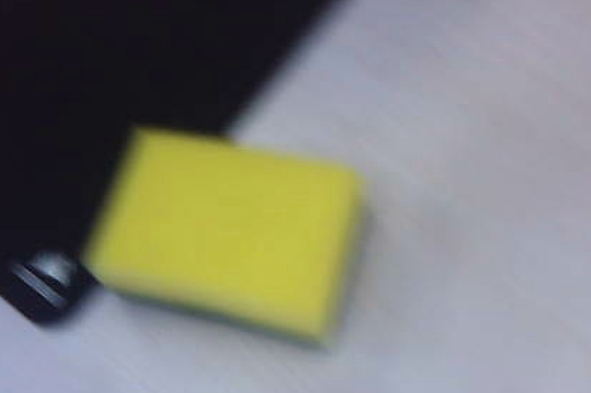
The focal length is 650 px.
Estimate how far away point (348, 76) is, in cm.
32.3
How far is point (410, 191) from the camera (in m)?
0.287
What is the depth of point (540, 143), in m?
0.285
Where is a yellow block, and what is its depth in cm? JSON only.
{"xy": [231, 232], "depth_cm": 25.7}
